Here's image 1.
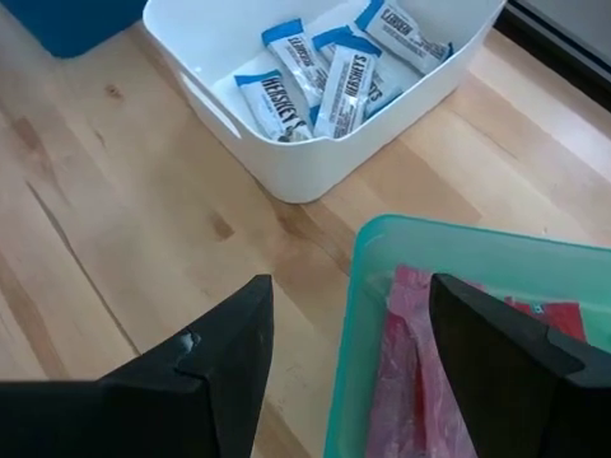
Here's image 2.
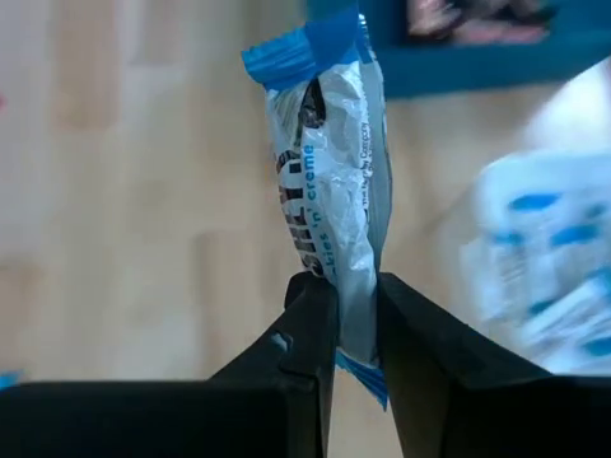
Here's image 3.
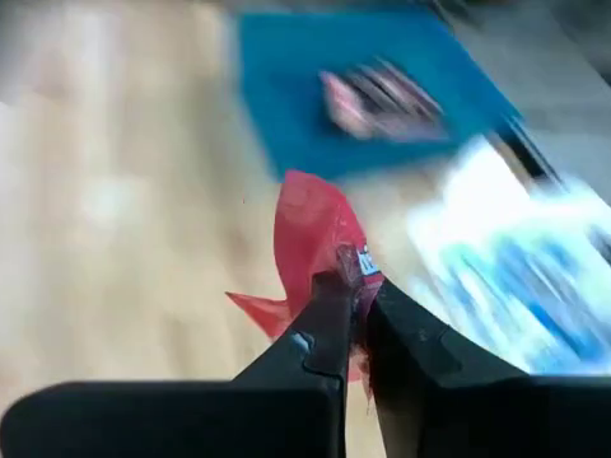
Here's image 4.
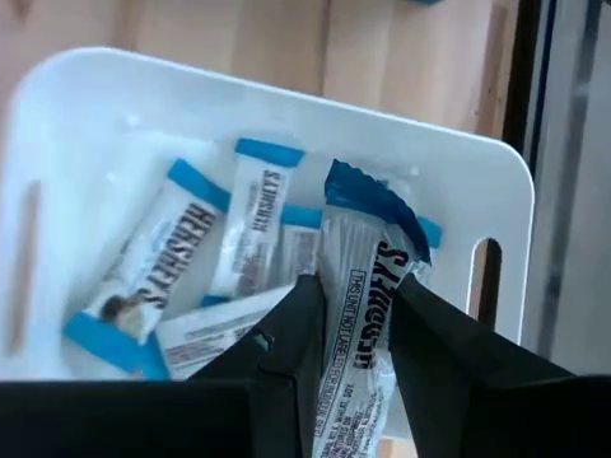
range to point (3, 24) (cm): 18.4
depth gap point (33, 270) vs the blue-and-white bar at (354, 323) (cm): 8.8
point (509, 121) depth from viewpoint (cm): 27.4
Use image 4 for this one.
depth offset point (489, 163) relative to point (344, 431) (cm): 7.5
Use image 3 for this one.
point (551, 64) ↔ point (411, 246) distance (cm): 249.5
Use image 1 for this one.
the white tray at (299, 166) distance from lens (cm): 22.5
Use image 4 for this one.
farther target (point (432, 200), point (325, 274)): point (432, 200)
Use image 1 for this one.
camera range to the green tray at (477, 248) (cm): 20.4
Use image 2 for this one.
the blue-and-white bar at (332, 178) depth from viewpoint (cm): 9.2
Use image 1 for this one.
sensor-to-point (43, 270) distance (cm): 26.1
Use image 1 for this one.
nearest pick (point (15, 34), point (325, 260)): point (325, 260)
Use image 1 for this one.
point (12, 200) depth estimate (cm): 28.1
